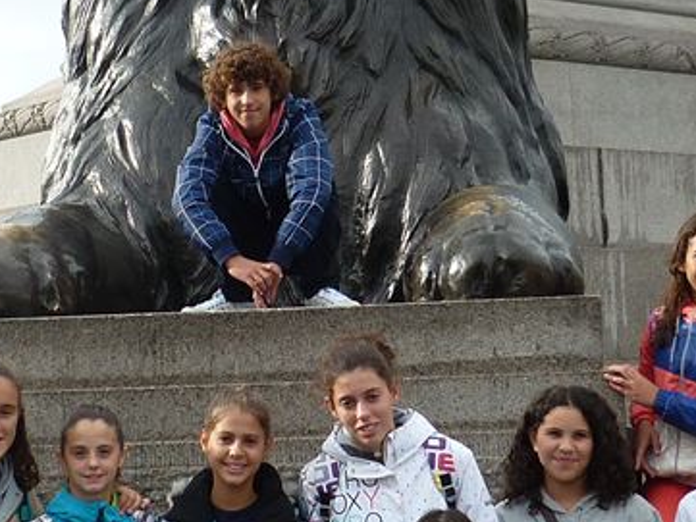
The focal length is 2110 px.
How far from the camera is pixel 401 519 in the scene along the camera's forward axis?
4.09 m

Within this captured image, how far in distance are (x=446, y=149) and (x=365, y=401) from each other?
166 cm

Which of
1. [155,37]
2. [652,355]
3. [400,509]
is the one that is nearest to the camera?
[400,509]

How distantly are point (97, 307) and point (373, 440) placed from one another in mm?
1499

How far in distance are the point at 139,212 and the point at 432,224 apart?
82 centimetres

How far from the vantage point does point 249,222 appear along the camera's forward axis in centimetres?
524

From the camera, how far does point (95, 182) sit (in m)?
5.77

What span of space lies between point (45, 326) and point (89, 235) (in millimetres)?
740

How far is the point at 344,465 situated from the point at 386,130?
5.59 feet

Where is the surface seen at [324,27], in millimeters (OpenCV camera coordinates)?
(-63, -637, 5748)

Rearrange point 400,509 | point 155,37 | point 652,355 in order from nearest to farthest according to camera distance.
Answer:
point 400,509 → point 652,355 → point 155,37

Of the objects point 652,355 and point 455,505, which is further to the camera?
point 652,355

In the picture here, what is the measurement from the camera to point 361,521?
13.5 feet

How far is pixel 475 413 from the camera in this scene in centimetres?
470

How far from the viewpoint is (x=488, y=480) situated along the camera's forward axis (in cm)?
470

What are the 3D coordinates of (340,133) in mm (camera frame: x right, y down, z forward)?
(-21, -344, 5700)

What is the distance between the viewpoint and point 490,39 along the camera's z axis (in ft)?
19.4

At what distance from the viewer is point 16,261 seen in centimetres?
519

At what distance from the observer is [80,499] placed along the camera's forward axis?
4045mm

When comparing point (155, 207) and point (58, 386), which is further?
point (155, 207)

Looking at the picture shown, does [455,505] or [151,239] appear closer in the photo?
[455,505]

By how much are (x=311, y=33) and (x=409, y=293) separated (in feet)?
2.77

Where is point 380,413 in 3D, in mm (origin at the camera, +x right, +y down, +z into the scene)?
(63, 295, 4106)
